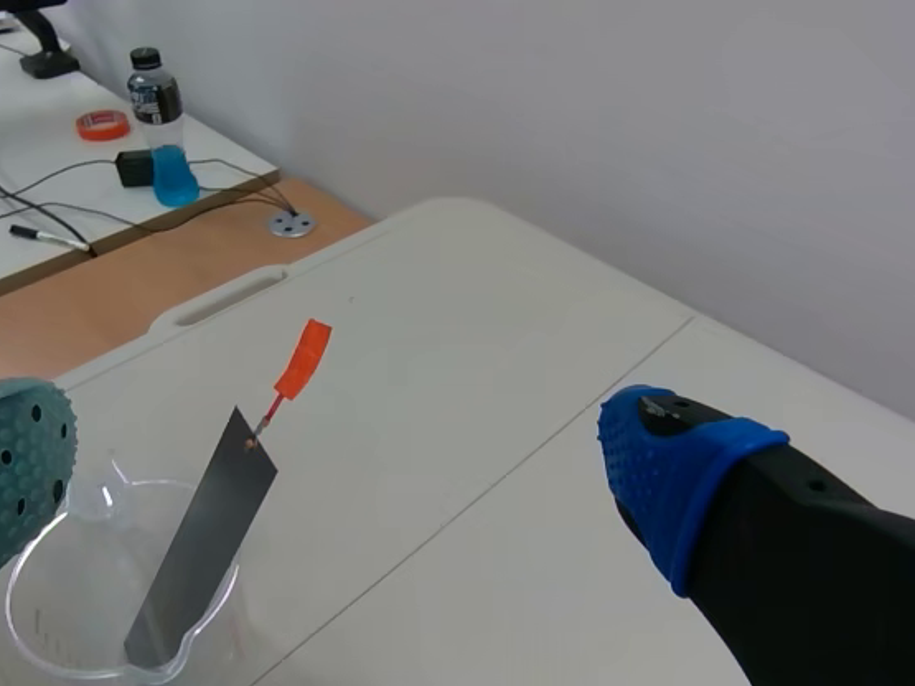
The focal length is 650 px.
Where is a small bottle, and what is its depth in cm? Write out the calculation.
Position in the image: (150, 86)
Opposite edges: (144, 48), (180, 204)
Size in pixels = √((180 - 144)² + (204 - 48)²) = 160 px
Actual size ≈ 22.0 cm
Distance from the camera = focal length × actual size / size in pixels = 650 × 22.0 / 160 = 89.4 cm
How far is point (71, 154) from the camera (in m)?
1.109
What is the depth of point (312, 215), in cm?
100.6
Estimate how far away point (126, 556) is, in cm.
31.7
